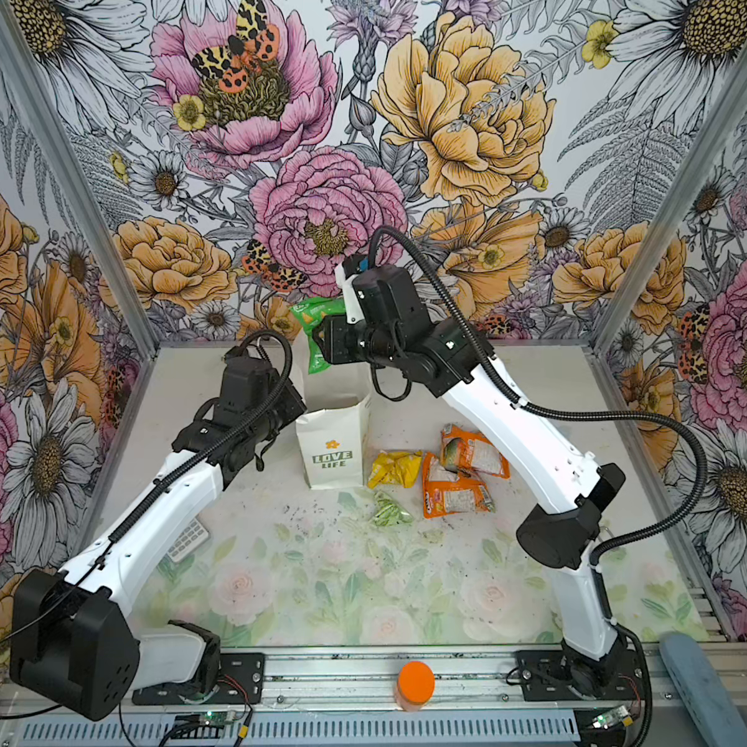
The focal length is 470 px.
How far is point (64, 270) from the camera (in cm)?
91.5
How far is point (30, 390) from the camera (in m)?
0.820
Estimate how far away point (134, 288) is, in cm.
113.5
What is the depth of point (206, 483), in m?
0.535
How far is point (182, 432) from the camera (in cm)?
59.8
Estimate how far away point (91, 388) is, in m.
1.013
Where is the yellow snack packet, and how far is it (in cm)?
(389, 468), 89.5 cm
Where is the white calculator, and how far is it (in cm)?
(196, 533), 89.6 cm
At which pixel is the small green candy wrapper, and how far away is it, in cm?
(386, 512), 89.3 cm
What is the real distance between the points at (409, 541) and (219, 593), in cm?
35.9
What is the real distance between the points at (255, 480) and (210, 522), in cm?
11.9
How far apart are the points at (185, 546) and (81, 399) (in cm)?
38.0
